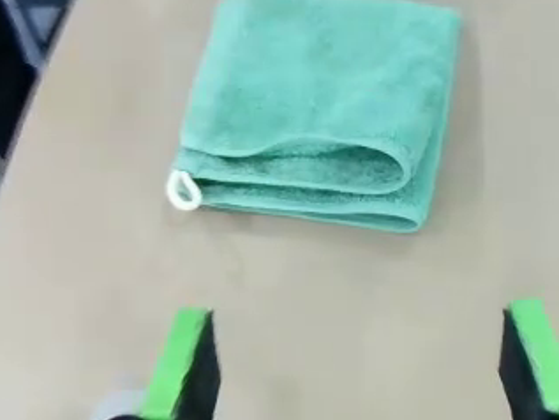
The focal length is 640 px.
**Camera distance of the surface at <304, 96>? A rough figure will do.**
44 cm

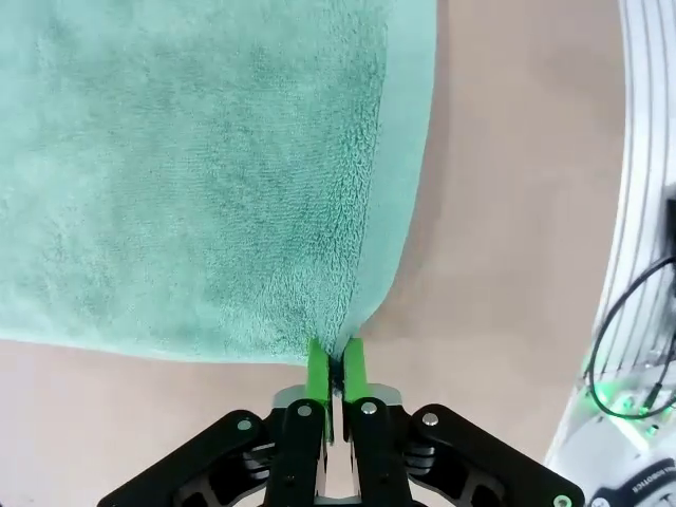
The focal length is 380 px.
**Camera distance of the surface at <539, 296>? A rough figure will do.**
18 cm

